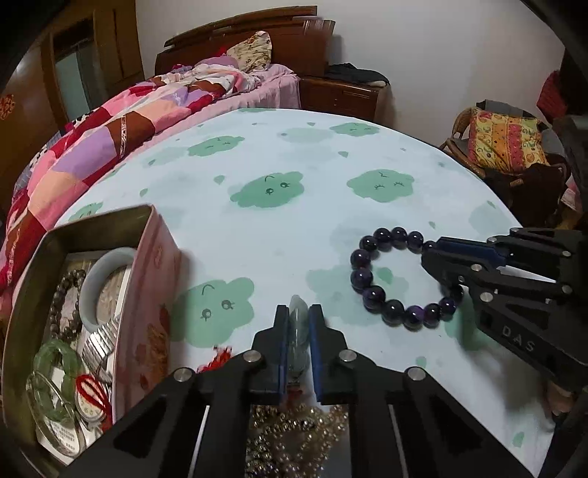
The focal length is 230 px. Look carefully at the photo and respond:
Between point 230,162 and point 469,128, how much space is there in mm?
1208

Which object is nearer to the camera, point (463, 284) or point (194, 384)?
point (194, 384)

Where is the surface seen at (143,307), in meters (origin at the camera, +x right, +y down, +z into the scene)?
(-0.078, 0.028, 0.094)

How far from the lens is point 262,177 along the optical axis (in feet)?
0.663

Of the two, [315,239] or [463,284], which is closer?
[463,284]

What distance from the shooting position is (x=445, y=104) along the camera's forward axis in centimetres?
109.9

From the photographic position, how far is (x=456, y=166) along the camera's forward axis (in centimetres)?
21.9

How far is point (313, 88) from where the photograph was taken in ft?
3.860

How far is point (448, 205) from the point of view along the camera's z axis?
0.180 m

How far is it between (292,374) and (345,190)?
0.152 m

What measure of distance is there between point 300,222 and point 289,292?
0.058 m

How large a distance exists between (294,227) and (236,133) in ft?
0.590

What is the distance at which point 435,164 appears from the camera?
217 mm

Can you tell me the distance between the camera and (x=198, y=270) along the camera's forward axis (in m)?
0.146

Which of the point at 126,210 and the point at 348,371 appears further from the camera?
the point at 126,210

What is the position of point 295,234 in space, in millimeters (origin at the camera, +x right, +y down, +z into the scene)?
(-1, -14, 163)

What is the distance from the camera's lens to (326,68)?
115.3cm

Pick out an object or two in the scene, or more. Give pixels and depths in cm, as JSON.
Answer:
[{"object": "pale green jade pendant", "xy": [298, 331], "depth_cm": 11.2}, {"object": "pink tin", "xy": [154, 294], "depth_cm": 10.8}]
